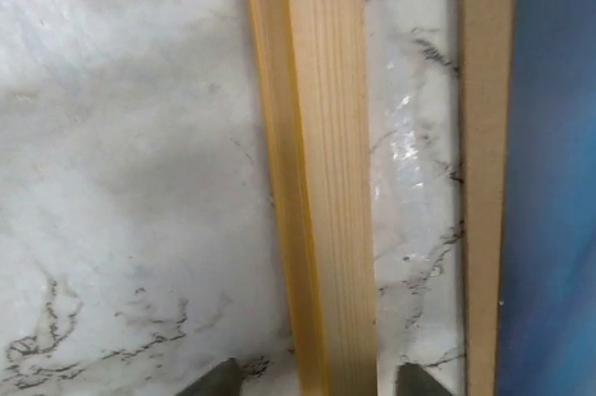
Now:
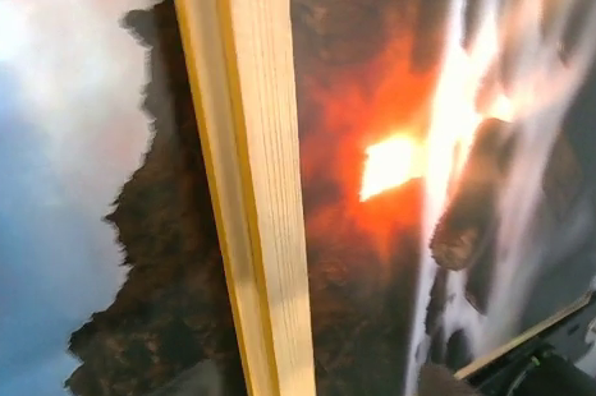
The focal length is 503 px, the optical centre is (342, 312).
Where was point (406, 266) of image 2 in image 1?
out of view
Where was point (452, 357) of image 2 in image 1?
out of view
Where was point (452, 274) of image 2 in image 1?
out of view
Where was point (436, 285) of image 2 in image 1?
out of view
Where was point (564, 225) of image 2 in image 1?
out of view
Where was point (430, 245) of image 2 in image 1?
out of view
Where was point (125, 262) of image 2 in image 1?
out of view
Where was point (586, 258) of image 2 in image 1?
out of view
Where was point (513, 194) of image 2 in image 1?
out of view
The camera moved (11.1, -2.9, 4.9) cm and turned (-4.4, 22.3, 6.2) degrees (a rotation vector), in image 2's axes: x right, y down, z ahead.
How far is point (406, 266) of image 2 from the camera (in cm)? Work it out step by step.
Same point in image 1: out of view, so can't triangulate
Depth ≈ 23.4 cm
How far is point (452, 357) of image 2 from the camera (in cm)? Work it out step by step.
Same point in image 1: out of view, so can't triangulate
Depth ≈ 30.5 cm
